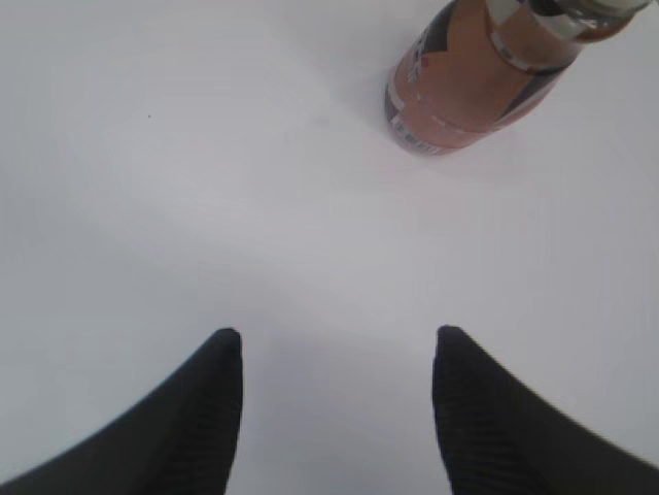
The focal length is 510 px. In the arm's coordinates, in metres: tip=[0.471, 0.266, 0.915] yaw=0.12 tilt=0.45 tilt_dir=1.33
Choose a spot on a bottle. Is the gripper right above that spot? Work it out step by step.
Bottle: pixel (485, 73)
Where the gripper would land: (288, 306)
Error right in the image ≈ 0.062 m
Error up in the image ≈ 0.092 m
Image right, in the arm's axes = (cos(yaw), sin(yaw)) = (cos(0.12), sin(0.12)) = (0.993, 0.120)
Image up, in the arm's axes = (-sin(yaw), cos(yaw)) = (-0.120, 0.993)
Move = error right * image right + error up * image up = 0.062 * (0.993, 0.120) + 0.092 * (-0.120, 0.993) = (0.051, 0.099) m
Goal = tip + move = (0.471, 0.266) + (0.051, 0.099) = (0.522, 0.365) m
Length of the move = sqrt(0.051^2 + 0.099^2) = 0.111 m
Lined up (within 0.02 m)? 0.111 >= 0.02, so no
